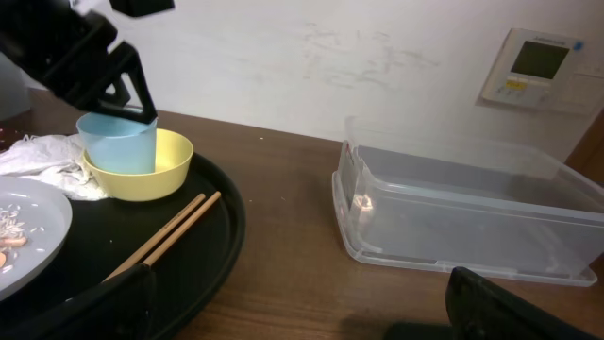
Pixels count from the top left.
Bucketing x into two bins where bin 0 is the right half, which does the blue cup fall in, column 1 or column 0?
Column 1.
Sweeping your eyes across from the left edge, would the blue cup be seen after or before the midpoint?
Before.
